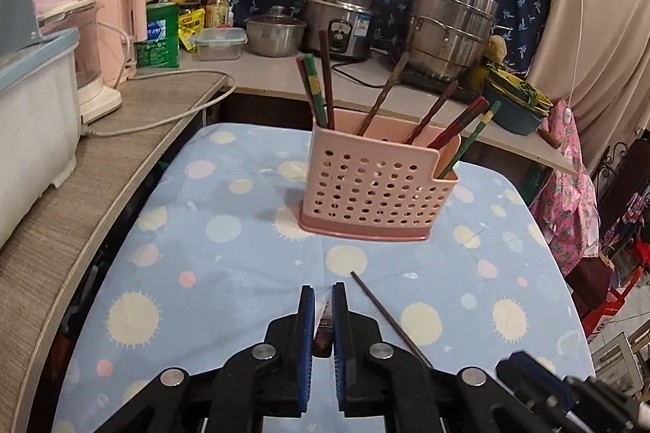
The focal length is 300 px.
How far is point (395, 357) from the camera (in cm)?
7.5
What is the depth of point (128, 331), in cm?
24.7
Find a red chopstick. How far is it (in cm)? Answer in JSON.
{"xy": [477, 106], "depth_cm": 27.2}
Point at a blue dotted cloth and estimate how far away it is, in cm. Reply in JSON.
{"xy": [217, 258], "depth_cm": 33.5}
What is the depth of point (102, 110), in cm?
39.4
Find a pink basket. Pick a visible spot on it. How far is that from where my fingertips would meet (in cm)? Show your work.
Where the fingertips would meet: pixel (322, 293), depth ≈ 13.1 cm
Pink basket: pixel (369, 188), depth ≈ 34.0 cm
Ahead = object depth - fingertip depth = 34.0 - 13.1 = 20.9 cm
Right of the fingertips ≈ 5.3 cm
Down from the fingertips ≈ -6.6 cm
Distance = √(ahead² + right² + down²) = √(20.9² + 5.3² + (-6.6)²) = 22.5 cm
